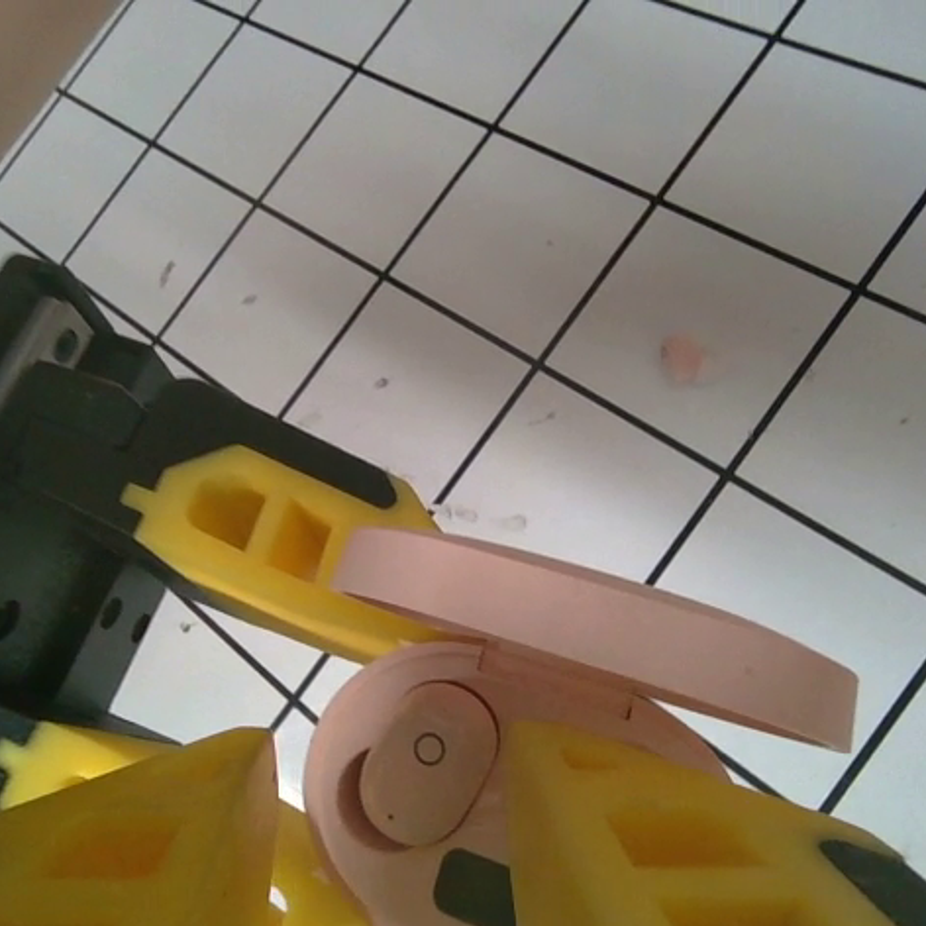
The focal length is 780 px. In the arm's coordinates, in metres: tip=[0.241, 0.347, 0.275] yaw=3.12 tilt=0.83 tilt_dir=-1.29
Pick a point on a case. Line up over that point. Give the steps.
Case: pixel (428, 762)
Spot straight below the gripper: (412, 762)
Gap right in the picture: about 0.002 m
Gap up in the picture: about 0.000 m
Picture right, in the arm's axes = (cos(yaw), sin(yaw)) = (cos(3.12), sin(3.12)) = (-1.000, 0.022)
Picture up, in the arm's axes = (-sin(yaw), cos(yaw)) = (-0.022, -1.000)
Move = gap right * picture right + gap up * picture up = 0.002 * (-1.000, 0.022) + 0.000 * (-0.022, -1.000) = (-0.002, 0.000) m
Target = tip + move = (0.241, 0.347) + (-0.002, 0.000) = (0.239, 0.347) m
Distance to move = sqrt((-0.002)^2 + 0.000^2) = 0.002 m
Lined up before moving (within 0.02 m)? 0.002 < 0.02, so yes
